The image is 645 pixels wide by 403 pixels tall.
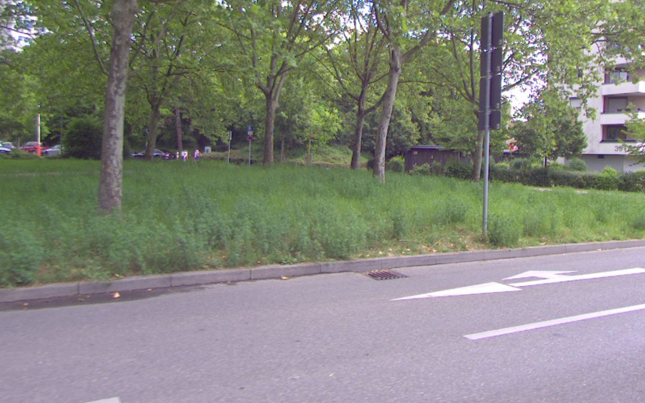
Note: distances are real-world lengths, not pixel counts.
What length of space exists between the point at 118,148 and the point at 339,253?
4031 millimetres

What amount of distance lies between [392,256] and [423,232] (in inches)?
61.9

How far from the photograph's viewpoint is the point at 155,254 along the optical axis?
674cm

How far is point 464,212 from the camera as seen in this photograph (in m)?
10.9

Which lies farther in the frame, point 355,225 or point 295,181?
point 295,181

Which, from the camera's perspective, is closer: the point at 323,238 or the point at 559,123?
the point at 323,238

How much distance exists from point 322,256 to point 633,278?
419cm

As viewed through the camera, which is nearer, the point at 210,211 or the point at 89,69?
the point at 210,211

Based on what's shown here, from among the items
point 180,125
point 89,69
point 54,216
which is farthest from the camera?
point 180,125

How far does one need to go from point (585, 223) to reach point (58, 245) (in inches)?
391

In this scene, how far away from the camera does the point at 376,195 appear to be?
1195cm

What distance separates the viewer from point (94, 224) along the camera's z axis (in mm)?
6910

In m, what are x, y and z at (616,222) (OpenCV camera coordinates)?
(6.26, 0.42, 11.53)

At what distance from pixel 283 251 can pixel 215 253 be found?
3.11 feet

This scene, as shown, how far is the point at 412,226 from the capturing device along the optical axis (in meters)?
9.52

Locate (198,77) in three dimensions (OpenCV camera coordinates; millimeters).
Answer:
(-8677, -8381, 37113)

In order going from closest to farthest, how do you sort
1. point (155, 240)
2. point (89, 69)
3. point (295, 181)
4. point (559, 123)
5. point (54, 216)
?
point (155, 240) → point (54, 216) → point (295, 181) → point (89, 69) → point (559, 123)

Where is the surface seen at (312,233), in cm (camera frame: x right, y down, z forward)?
(-15, 44, 783)

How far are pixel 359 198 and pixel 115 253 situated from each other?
259 inches

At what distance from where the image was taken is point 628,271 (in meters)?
7.84

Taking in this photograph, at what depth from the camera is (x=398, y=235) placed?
9150 millimetres

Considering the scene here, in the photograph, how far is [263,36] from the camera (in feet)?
26.7

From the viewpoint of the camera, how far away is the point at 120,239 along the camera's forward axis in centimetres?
667
